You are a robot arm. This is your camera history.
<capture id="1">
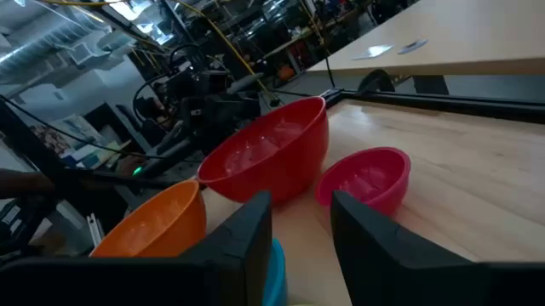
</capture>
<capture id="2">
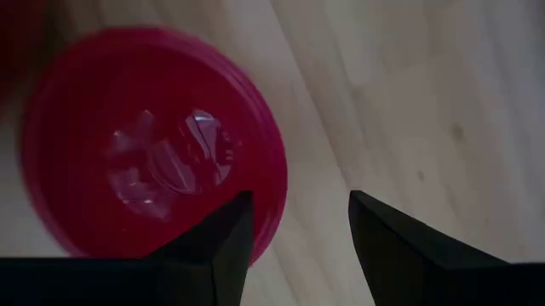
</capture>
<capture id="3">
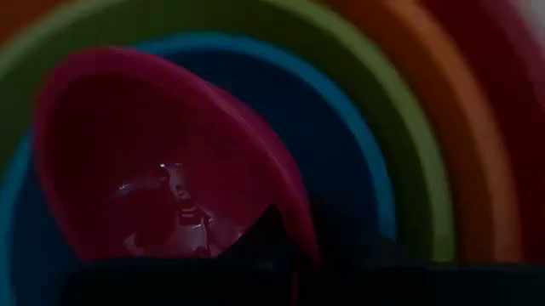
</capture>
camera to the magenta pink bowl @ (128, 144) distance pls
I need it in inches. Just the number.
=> 4.8
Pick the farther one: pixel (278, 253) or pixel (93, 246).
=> pixel (93, 246)
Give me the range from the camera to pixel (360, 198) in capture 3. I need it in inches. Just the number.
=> 4.3
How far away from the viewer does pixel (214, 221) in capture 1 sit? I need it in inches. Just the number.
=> 20.9
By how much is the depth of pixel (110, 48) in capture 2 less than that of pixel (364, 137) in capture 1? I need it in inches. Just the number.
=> 15.0
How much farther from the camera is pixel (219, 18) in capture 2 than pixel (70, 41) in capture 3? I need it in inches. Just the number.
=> 0.9
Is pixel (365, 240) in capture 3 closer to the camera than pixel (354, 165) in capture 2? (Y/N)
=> Y.
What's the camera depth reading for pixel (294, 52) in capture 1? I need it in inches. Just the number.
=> 152.8
